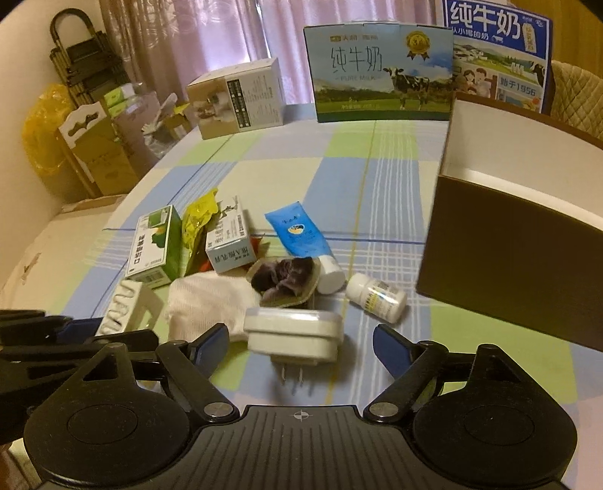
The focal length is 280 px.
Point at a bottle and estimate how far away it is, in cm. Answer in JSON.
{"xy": [380, 298], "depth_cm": 21.3}
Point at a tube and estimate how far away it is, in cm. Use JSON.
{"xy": [294, 227], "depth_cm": 31.4}
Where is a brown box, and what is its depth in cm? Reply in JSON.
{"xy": [513, 247], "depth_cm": 15.1}
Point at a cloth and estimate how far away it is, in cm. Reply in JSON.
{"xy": [202, 300], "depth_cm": 20.9}
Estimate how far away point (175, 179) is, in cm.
45.6
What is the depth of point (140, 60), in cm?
122.9
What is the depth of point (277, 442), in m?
0.048
